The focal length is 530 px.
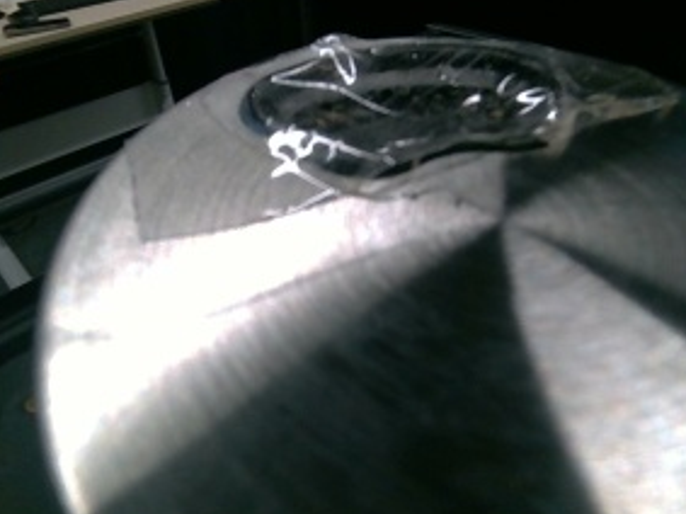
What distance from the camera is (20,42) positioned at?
129.4 cm

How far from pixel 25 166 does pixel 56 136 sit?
147 mm

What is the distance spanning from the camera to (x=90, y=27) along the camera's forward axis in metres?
1.387

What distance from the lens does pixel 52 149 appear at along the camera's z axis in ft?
6.107

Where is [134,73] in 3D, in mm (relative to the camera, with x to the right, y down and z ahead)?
(-794, -698, 1993)

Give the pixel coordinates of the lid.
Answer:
[459, 328]

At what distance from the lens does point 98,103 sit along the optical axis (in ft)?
6.257

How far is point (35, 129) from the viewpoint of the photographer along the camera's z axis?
1.793 m

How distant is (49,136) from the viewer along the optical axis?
72.34 inches

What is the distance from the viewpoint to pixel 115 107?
1.955 m

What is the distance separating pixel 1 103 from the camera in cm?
173.0

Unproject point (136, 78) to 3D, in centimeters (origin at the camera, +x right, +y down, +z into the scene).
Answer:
(-79.1, -68.4, 200.9)
